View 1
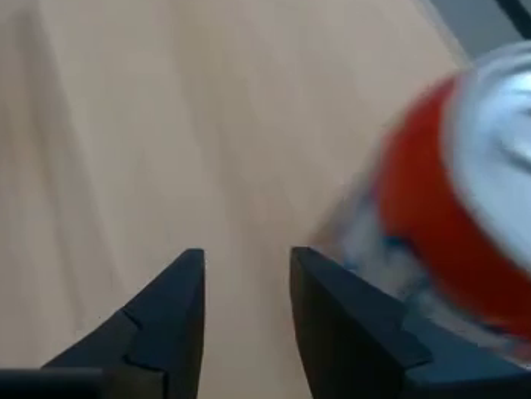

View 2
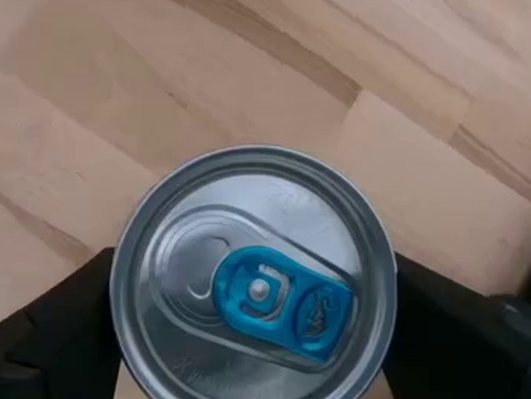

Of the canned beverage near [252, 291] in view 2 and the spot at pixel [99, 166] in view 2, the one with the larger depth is the spot at pixel [99, 166] in view 2.
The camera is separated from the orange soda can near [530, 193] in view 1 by 98 mm.
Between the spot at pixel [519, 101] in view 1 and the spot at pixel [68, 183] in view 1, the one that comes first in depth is the spot at pixel [519, 101] in view 1.
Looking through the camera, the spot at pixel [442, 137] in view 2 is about 253 mm away.
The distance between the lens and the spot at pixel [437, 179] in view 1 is 101 mm.
